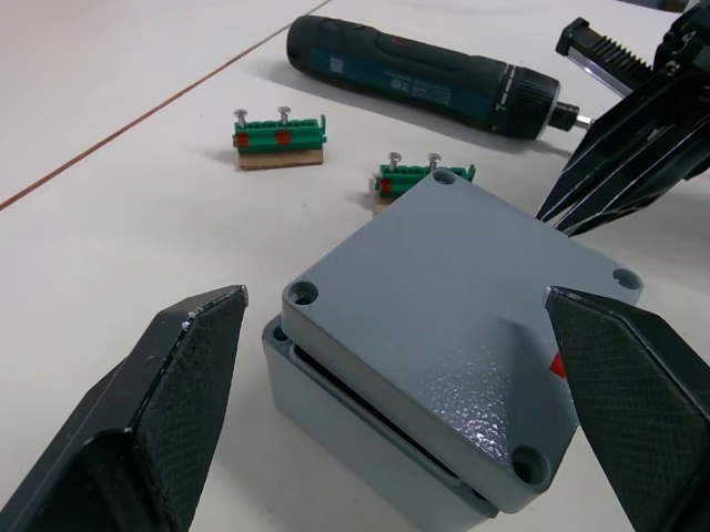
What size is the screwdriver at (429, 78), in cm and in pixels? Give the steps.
True size ~ 17.0 cm
Edge pixels: (287, 41), (555, 112)
Apparent size = sqrt((555 - 287)**2 + (112 - 41)**2) = 277 px
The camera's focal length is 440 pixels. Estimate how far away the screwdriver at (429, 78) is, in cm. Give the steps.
Depth = focal length * true size / apparent size = 440 * 17.0 / 277 = 27.0 cm
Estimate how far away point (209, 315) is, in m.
0.080
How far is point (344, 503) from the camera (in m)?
0.135
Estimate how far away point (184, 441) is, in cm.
6.8
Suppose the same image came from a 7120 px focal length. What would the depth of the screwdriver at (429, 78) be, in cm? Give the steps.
Depth = focal length * true size / apparent size = 7120 * 17.0 / 277 = 437.0 cm
